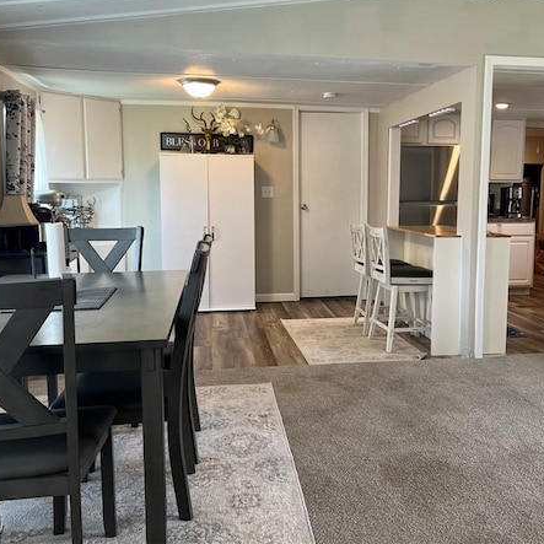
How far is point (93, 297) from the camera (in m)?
2.16
